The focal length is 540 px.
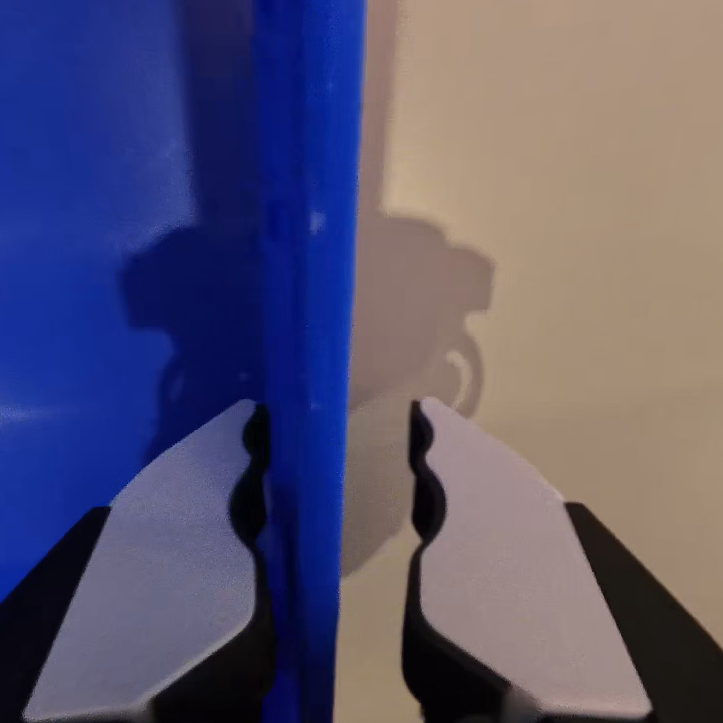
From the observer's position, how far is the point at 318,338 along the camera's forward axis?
0.08 metres

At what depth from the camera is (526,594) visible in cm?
7.4

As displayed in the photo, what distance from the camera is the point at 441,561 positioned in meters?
0.08

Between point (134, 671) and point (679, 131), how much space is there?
17.2 centimetres

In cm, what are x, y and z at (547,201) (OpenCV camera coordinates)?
(5.0, -4.1, 15.6)

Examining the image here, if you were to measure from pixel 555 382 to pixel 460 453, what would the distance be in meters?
0.08

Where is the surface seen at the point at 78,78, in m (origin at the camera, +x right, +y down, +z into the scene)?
(-0.066, -0.063, 0.133)

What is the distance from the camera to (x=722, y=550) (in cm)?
21.7

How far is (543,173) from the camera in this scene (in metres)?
0.15

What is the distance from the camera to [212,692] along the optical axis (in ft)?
0.20

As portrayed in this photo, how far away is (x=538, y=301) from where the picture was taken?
16.7 cm

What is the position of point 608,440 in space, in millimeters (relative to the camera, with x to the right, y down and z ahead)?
(87, 30, 190)

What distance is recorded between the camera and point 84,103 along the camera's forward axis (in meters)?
0.14

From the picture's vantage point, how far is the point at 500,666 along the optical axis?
6.3 cm
